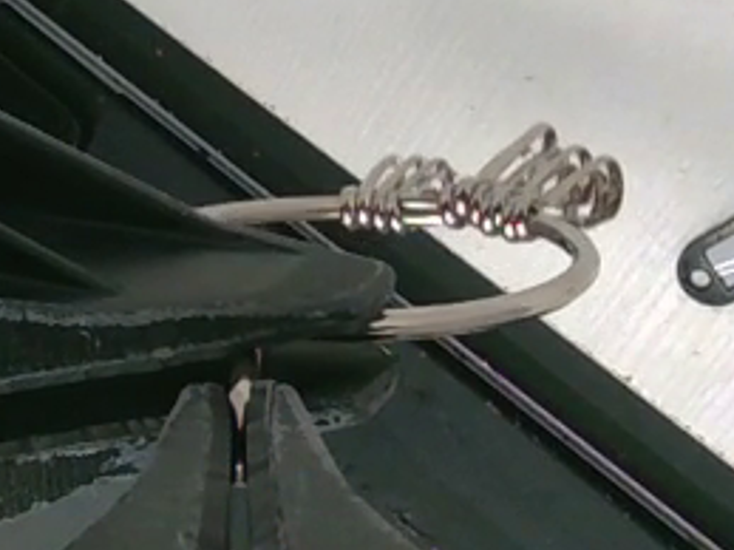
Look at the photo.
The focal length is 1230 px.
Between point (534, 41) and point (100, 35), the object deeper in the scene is point (100, 35).
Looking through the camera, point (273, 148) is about 44.0 centimeters away.
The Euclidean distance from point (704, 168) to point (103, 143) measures 22.6 centimeters.
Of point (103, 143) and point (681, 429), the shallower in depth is point (681, 429).
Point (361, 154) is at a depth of 42.1 centimeters.
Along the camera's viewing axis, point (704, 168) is 37.7 centimeters out.
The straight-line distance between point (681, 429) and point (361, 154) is 13.8 centimeters.
